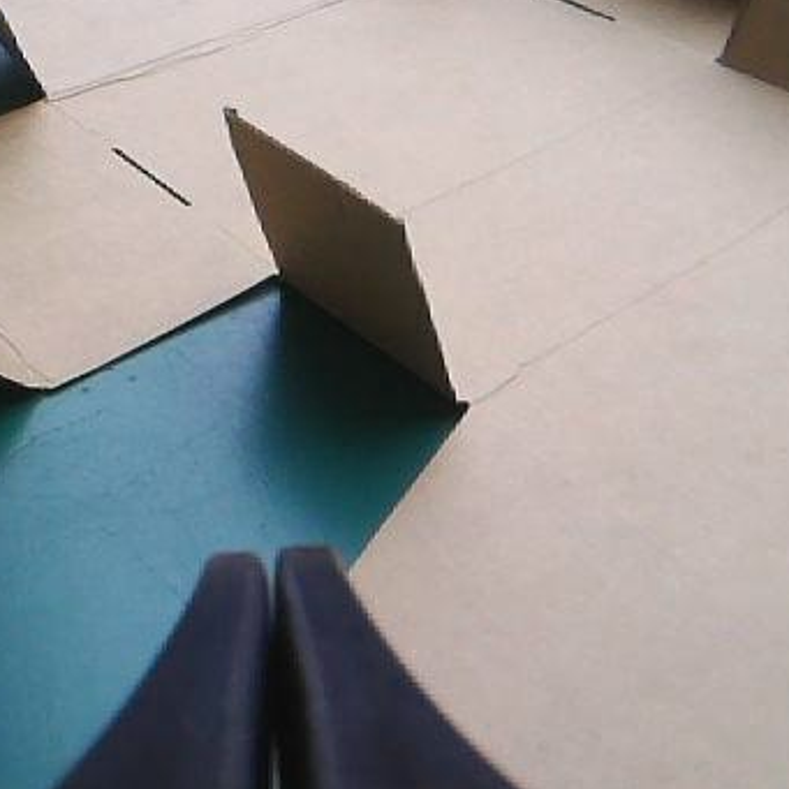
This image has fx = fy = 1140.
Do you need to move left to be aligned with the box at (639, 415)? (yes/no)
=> no
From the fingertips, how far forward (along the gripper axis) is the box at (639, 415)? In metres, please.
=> 0.243 metres
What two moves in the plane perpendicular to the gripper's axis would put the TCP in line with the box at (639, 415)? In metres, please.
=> 0.126 metres right and 0.088 metres down
